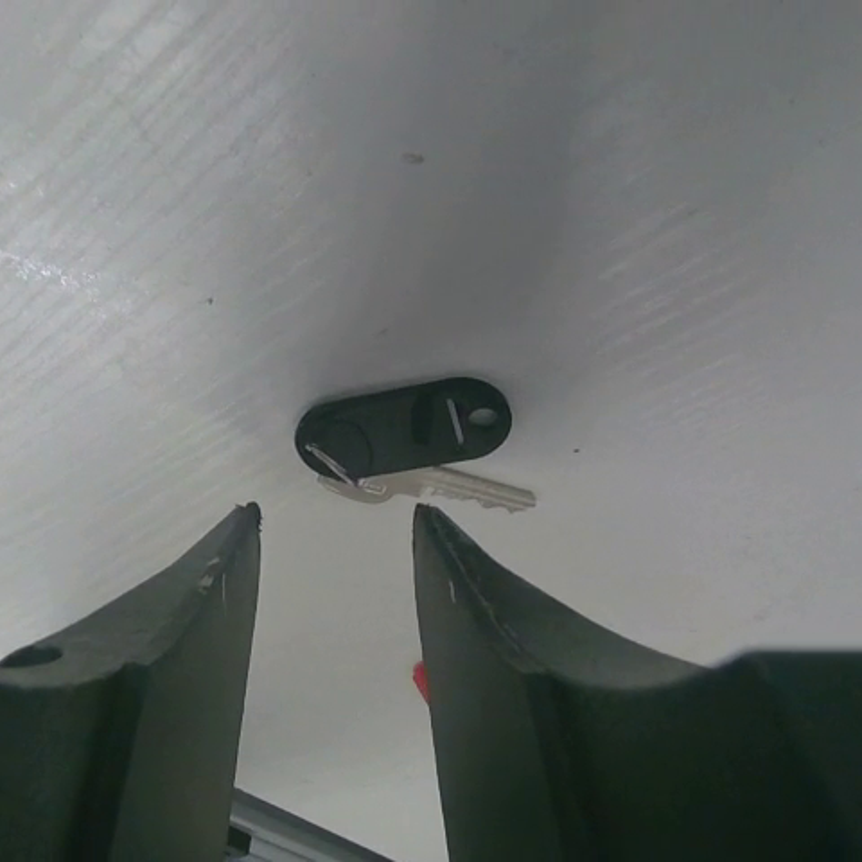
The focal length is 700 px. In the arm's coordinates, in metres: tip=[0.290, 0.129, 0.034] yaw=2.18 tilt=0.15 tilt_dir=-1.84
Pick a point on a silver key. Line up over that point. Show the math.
Silver key: at (435, 480)
Going straight down, the gripper lands at: (342, 457)
Offset right in the picture ≈ 0.023 m
Offset up in the picture ≈ -0.012 m
Picture right, in the arm's axes = (cos(yaw), sin(yaw)) = (cos(2.18), sin(2.18)) = (-0.572, 0.820)
Picture up, in the arm's axes = (-sin(yaw), cos(yaw)) = (-0.820, -0.572)
Move = offset right × picture right + offset up × picture up = 0.023 × (-0.572, 0.820) + (-0.012) × (-0.820, -0.572) = (-0.003, 0.026) m
New position = tip + move = (0.290, 0.129) + (-0.003, 0.026) = (0.287, 0.155) m
Length of the move = √((-0.003)² + 0.026²) = 0.026 m
Lined up to begin with (within 0.02 m)? 0.026 ≥ 0.02, so no
